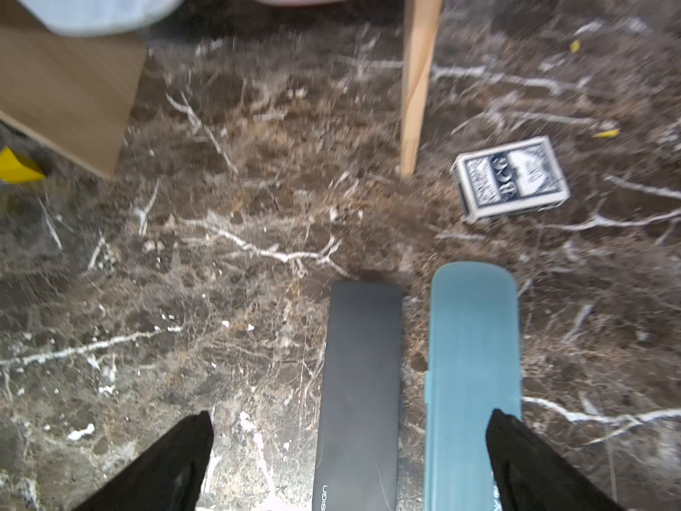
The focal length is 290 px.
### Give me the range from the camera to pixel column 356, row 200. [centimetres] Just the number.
32.2

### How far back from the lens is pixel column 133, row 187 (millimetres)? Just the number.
372

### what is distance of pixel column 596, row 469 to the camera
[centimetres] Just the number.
22.6

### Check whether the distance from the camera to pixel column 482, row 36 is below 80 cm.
Yes.

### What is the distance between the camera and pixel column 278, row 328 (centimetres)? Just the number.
29.6

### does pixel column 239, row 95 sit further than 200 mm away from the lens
Yes.

